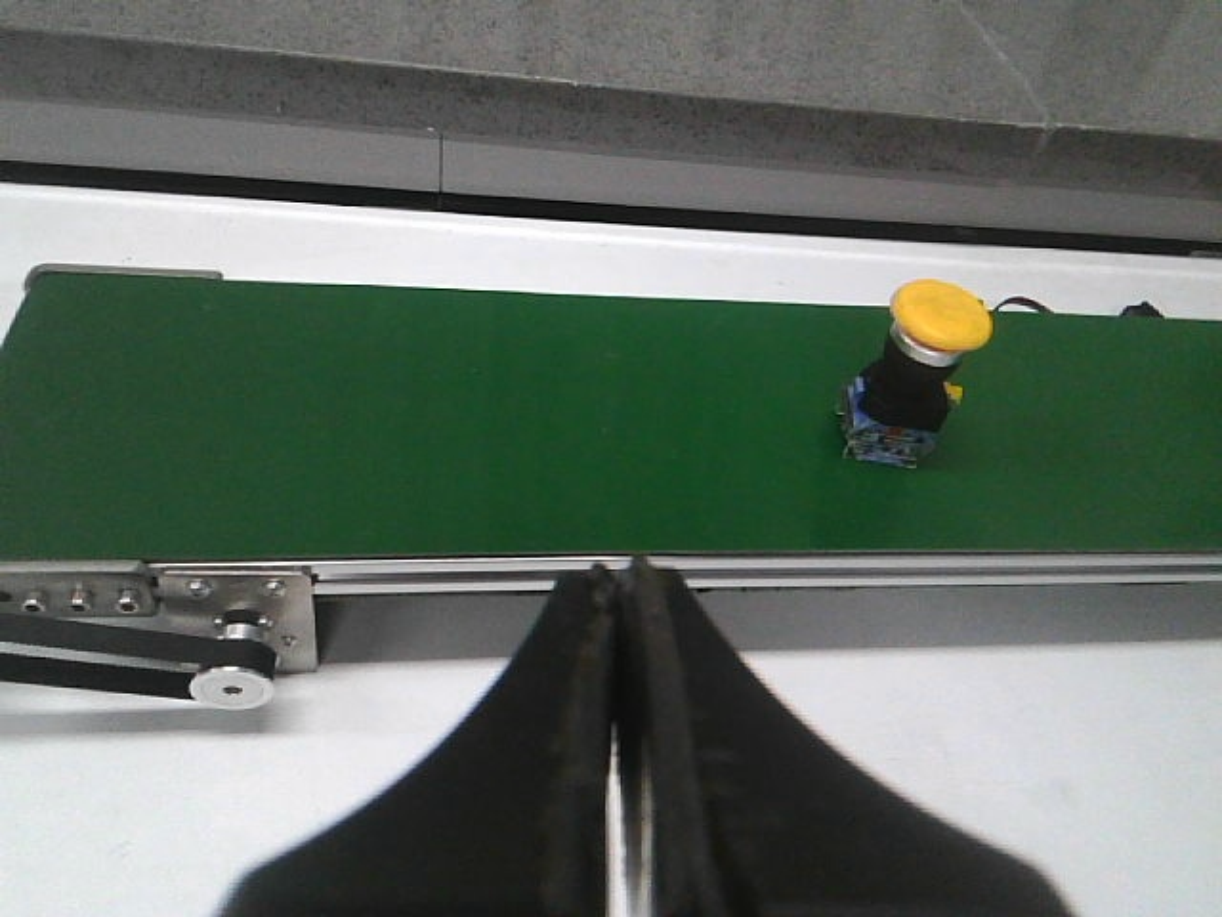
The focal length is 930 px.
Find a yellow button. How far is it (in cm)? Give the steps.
Pixel: (944, 316)
Opposite edges: (892, 315), (990, 315)
Span in pixels = 990 - 892 = 98 px
Real span: about 3.6 cm
Depth = focal length * real span / span in pixels = 930 * 3.6 / 98 = 34.2 cm
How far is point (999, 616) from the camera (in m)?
0.435
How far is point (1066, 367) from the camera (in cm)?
45.4
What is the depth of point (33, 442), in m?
0.341
